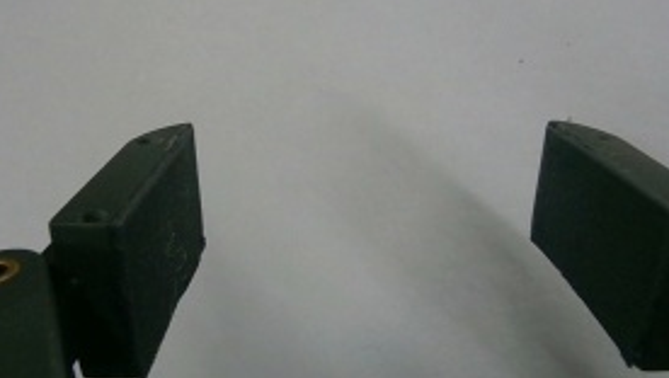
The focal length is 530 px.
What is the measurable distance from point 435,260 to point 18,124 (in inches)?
6.51

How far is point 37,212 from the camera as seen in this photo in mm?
179

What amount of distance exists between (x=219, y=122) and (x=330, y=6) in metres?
0.054

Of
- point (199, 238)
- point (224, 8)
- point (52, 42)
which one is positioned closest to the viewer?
point (199, 238)

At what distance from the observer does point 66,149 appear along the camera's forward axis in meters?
0.186

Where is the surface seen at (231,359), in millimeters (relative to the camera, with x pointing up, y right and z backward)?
(-45, -27, -140)

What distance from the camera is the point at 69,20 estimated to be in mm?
211

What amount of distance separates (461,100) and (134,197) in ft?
0.330

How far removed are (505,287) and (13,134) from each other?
0.183m

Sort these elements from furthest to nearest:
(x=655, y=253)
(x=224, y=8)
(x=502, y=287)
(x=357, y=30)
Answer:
1. (x=224, y=8)
2. (x=357, y=30)
3. (x=502, y=287)
4. (x=655, y=253)

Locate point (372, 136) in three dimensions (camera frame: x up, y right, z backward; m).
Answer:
(0.015, 0.011, -0.152)

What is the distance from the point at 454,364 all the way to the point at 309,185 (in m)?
0.062

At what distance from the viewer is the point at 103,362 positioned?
0.075 metres

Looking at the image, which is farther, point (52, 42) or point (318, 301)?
point (52, 42)

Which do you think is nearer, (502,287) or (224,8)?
(502,287)

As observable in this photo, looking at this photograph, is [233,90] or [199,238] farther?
[233,90]

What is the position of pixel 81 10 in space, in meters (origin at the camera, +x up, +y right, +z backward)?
(0.073, -0.104, -0.212)

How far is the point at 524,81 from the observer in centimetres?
14.4

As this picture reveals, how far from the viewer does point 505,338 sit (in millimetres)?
122

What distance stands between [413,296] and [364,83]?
0.215ft

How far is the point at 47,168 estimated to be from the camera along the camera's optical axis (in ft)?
0.609

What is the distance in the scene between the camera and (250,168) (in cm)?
16.0

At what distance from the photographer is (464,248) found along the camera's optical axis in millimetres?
133
